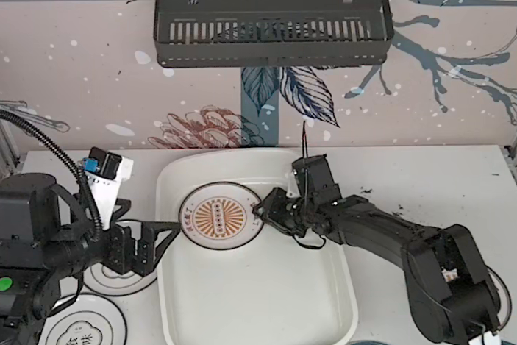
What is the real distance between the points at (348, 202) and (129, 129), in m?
0.587
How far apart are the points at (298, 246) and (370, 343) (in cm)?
20.8
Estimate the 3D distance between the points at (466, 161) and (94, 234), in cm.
93.0
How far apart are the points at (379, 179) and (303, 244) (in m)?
0.331
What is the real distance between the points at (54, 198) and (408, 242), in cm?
43.7
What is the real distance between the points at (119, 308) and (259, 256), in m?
0.285
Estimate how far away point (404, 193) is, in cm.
115.7
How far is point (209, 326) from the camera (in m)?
0.940
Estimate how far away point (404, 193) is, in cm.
115.8
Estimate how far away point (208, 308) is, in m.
0.971
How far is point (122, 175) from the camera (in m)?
0.645
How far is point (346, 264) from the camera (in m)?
0.935
